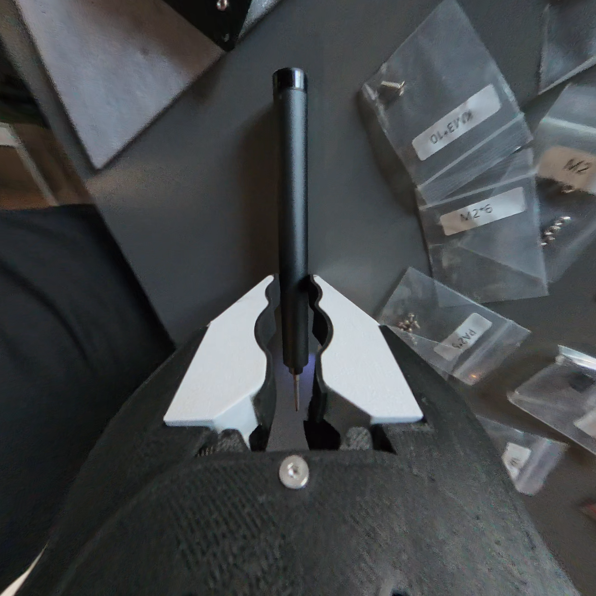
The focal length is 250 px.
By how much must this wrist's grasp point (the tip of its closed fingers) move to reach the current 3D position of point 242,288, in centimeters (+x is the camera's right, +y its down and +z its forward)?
(-3.8, 0.6, 2.6)

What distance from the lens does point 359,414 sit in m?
0.07

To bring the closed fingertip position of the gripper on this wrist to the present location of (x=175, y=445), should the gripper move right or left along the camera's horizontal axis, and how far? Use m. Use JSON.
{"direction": "left", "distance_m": 0.027}

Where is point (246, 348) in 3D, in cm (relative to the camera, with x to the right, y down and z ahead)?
(-1.8, 1.7, 8.5)

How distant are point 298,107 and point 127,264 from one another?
0.748 ft

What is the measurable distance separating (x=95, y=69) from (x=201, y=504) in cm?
25.2

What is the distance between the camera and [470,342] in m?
0.13

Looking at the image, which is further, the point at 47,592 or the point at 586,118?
the point at 586,118

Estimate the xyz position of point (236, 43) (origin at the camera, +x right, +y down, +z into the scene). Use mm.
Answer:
(-32, -131, 129)

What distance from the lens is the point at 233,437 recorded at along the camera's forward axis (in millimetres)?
59

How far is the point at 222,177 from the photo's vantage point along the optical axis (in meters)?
0.16

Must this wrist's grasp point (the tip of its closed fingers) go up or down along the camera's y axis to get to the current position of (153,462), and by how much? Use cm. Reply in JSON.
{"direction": "down", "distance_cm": 5.0}

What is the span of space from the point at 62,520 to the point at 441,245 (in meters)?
0.15

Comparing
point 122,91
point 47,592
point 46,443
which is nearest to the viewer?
point 47,592

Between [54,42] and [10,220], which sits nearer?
[54,42]

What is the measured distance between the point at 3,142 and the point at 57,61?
2638mm

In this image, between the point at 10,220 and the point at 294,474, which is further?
the point at 10,220

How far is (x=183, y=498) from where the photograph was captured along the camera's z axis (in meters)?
0.05

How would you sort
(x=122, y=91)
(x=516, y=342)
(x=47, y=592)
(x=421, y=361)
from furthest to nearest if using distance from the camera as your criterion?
(x=122, y=91) > (x=516, y=342) > (x=421, y=361) > (x=47, y=592)

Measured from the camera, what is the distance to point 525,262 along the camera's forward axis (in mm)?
110

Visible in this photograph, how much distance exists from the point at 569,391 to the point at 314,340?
0.423 ft

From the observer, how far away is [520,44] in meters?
0.09

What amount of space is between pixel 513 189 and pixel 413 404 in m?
0.10

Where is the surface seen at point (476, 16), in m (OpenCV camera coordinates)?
(0.066, -0.105, 0.093)

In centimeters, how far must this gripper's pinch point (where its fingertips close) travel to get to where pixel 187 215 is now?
9.2

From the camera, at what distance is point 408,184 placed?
4.68 inches

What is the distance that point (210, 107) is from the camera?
145 mm
